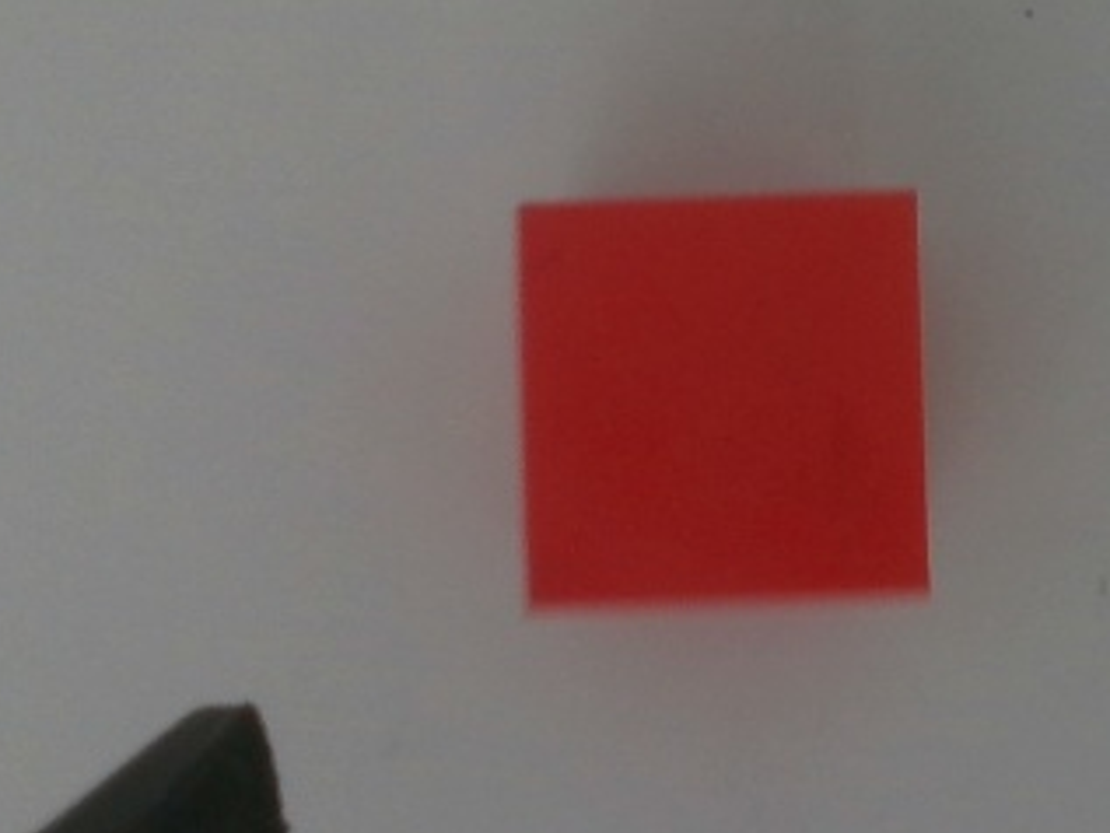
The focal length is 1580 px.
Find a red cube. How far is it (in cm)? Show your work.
Pixel: (726, 400)
Opposite edges: (716, 199), (728, 605)
Size in the image = √((728 − 716)² + (605 − 199)²) = 406 px
Physical size ≈ 4.9 cm
Distance = focal length × physical size ÷ size in the image = 1580 × 4.9 ÷ 406 = 19.1 cm
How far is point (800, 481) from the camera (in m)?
0.193
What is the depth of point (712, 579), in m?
0.191
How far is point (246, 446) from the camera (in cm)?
25.1
